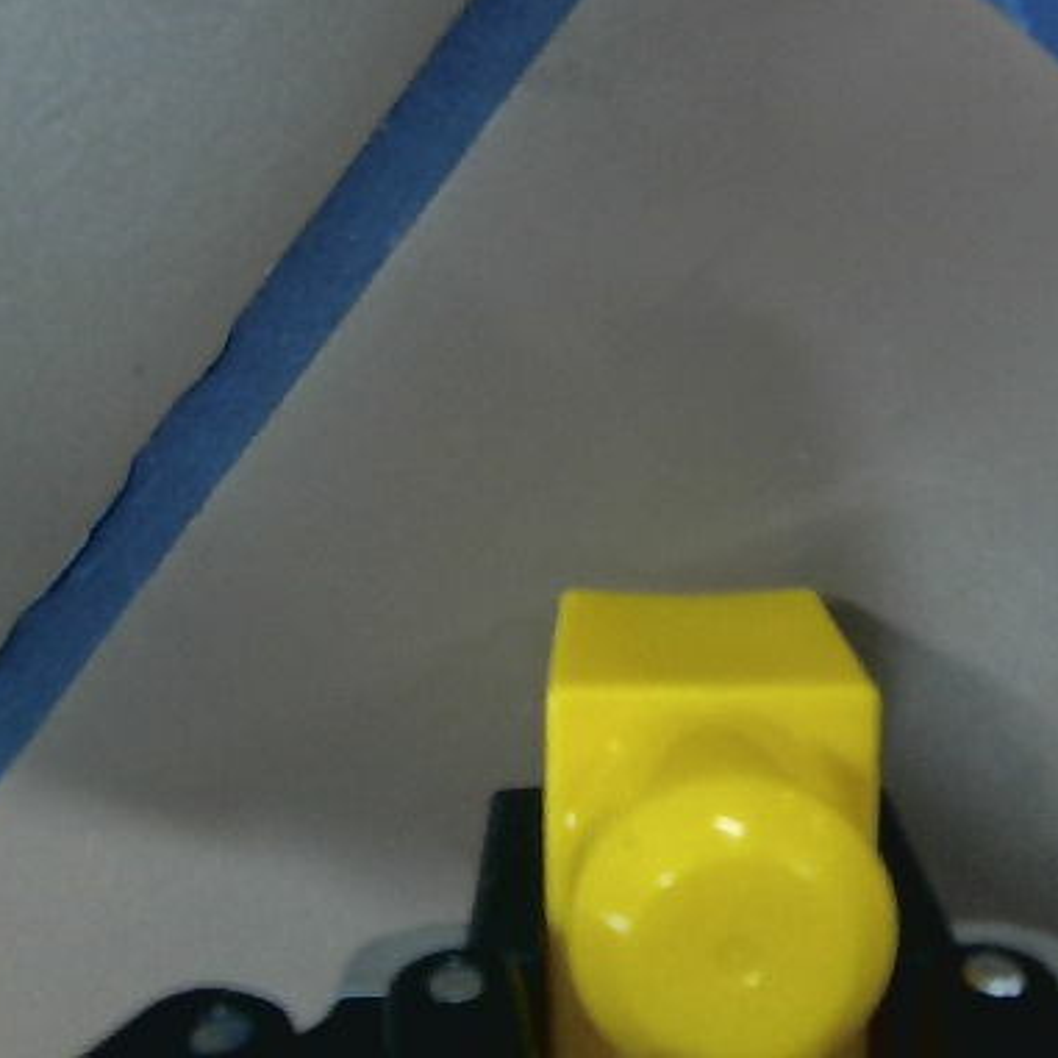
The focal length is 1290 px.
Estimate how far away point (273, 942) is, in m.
0.159
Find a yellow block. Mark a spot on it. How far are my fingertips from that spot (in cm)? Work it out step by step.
Where the fingertips would meet: at (701, 858), depth ≈ 16.0 cm
Yellow block: at (720, 912), depth ≈ 10.6 cm
Forward = object depth − fingertip depth = 10.6 − 16.0 = -5.4 cm
Right of the fingertips ≈ -0.3 cm
Down from the fingertips ≈ -1.5 cm
Distance = √(forward² + right² + down²) = √((-5.4)² + (-0.3)² + (-1.5)²) = 5.6 cm
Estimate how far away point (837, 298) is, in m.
0.154
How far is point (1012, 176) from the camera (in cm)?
15.4
